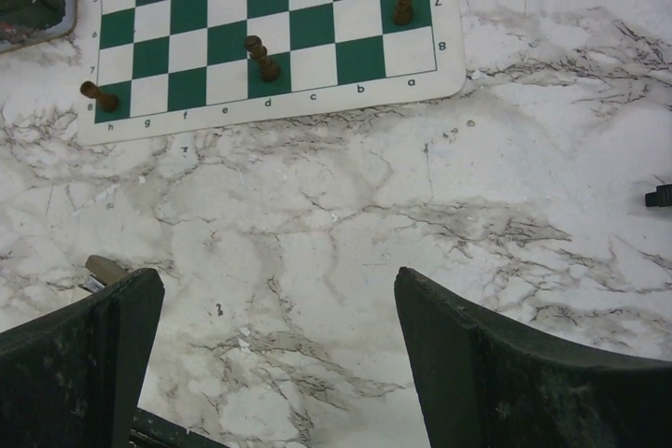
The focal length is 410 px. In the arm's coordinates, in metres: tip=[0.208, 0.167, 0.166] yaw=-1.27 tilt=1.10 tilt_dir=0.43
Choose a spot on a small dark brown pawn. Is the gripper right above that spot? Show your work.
Small dark brown pawn: pixel (89, 89)
Spot straight below the gripper: (338, 295)
Error right in the image ~ -0.197 m
Error up in the image ~ 0.172 m
Image right, in the arm's axes = (cos(yaw), sin(yaw)) = (cos(-1.27), sin(-1.27)) = (0.296, -0.955)
Image up, in the arm's axes = (-sin(yaw), cos(yaw)) = (0.955, 0.296)
Move = error right * image right + error up * image up = -0.197 * (0.296, -0.955) + 0.172 * (0.955, 0.296) = (0.106, 0.239) m
New position = tip + move = (0.208, 0.167) + (0.106, 0.239) = (0.314, 0.406) m
Distance to move = sqrt(0.106**2 + 0.239**2) = 0.261 m
Lined up (within 0.02 m)? 0.261 >= 0.02, so no
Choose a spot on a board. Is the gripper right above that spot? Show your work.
Board: pixel (171, 63)
Spot straight below the gripper: (338, 295)
Error right in the image ~ -0.140 m
Error up in the image ~ 0.206 m
Image right, in the arm's axes = (cos(yaw), sin(yaw)) = (cos(-1.27), sin(-1.27)) = (0.296, -0.955)
Image up, in the arm's axes = (-sin(yaw), cos(yaw)) = (0.955, 0.296)
Move = error right * image right + error up * image up = -0.140 * (0.296, -0.955) + 0.206 * (0.955, 0.296) = (0.155, 0.195) m
New position = tip + move = (0.208, 0.167) + (0.155, 0.195) = (0.363, 0.362) m
Distance to move = sqrt(0.155**2 + 0.195**2) = 0.249 m
Lined up (within 0.02 m)? 0.249 >= 0.02, so no
